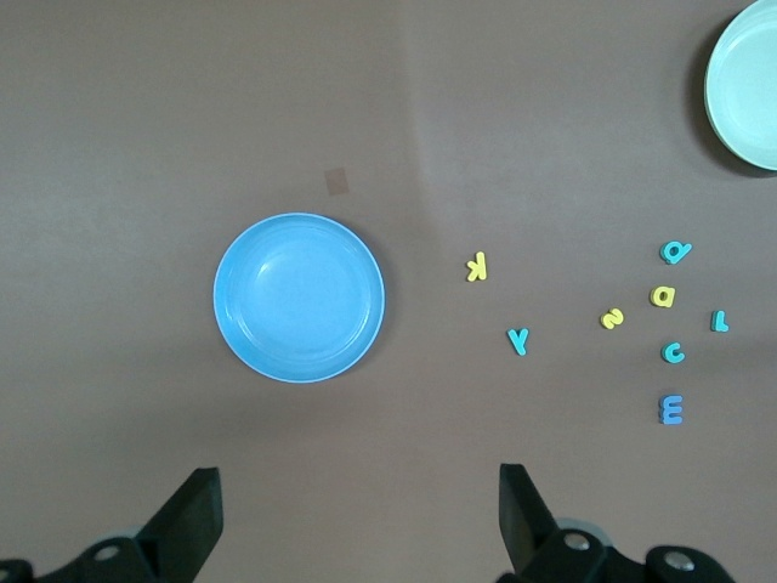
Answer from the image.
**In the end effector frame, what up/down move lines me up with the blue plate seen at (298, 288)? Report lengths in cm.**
3.7cm up

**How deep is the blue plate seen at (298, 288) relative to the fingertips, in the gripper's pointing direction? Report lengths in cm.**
approx. 40.2cm

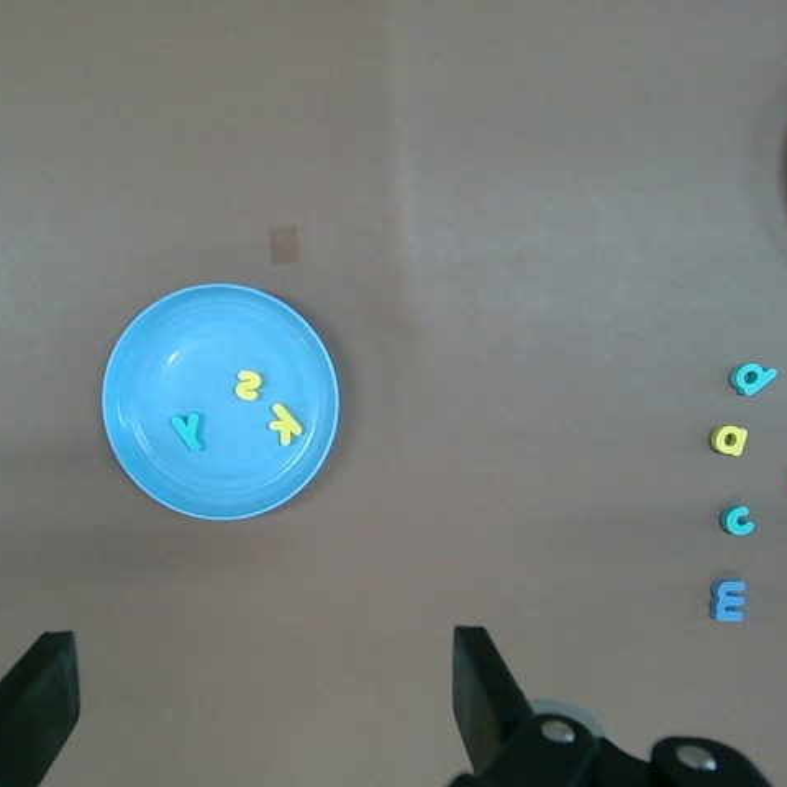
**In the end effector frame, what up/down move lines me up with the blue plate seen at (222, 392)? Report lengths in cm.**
3.5cm up

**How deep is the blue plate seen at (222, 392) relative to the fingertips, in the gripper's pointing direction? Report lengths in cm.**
approx. 38.8cm

